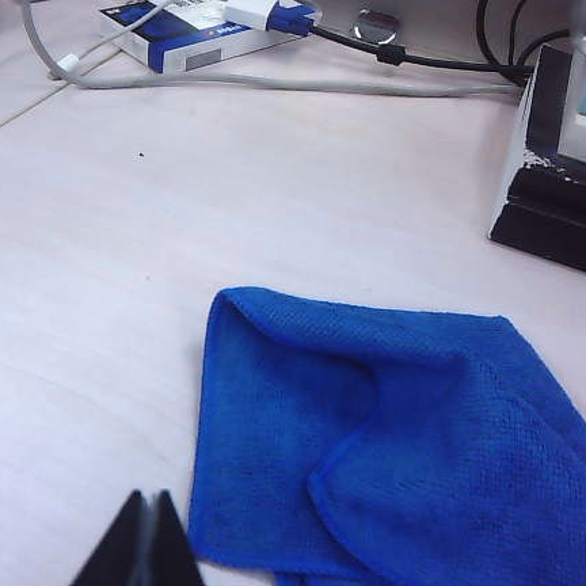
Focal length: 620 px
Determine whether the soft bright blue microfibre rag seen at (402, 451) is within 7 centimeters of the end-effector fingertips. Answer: nope
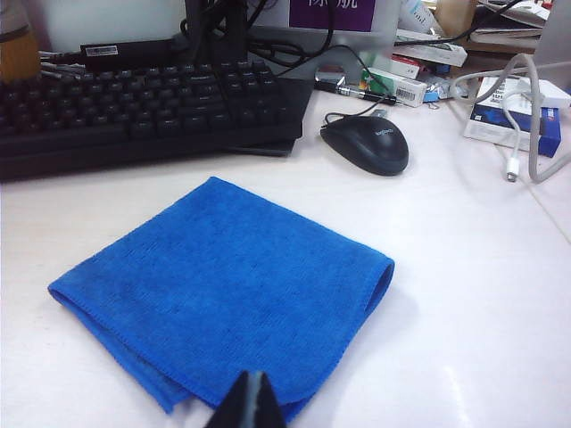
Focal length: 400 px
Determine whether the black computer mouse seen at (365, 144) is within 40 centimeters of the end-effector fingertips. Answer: yep
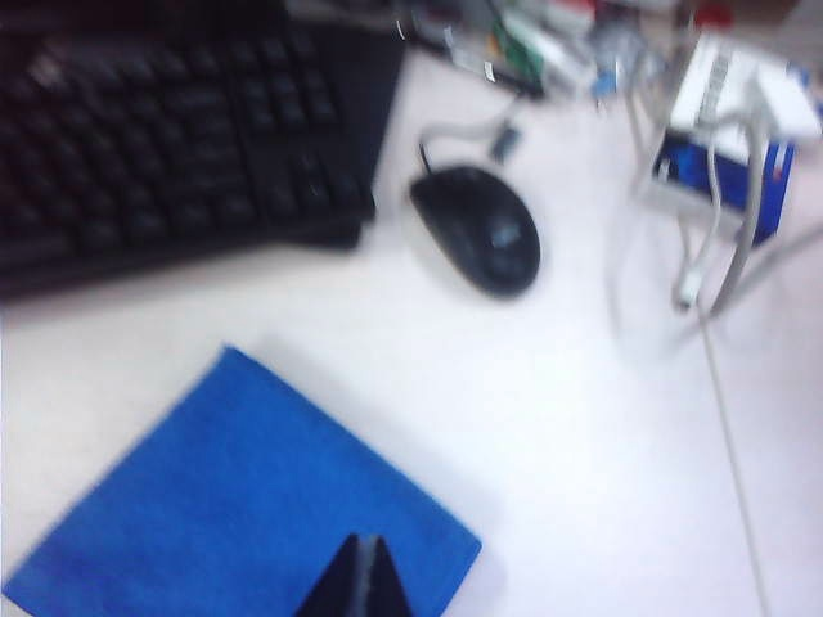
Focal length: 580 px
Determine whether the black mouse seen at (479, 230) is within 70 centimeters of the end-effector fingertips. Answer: yep
